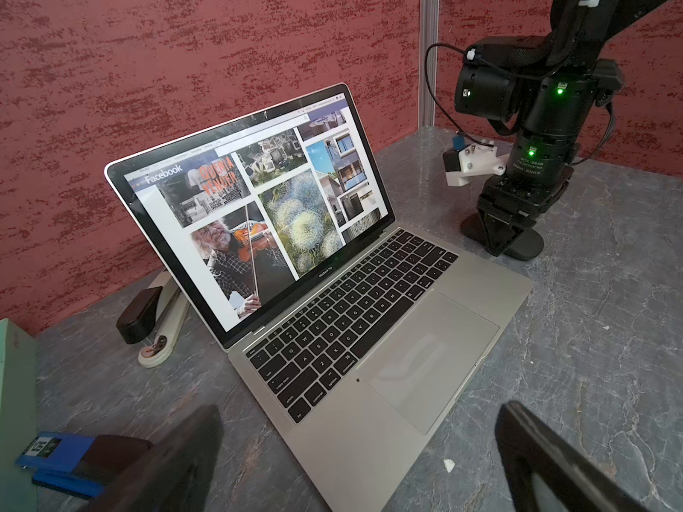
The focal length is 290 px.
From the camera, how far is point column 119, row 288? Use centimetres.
Approx. 49.4cm

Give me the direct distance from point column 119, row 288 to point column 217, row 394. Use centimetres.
Approx. 30.8cm

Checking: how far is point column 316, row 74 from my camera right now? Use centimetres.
Approx. 56.3cm

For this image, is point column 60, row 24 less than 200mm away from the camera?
No

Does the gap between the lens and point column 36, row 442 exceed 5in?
Yes

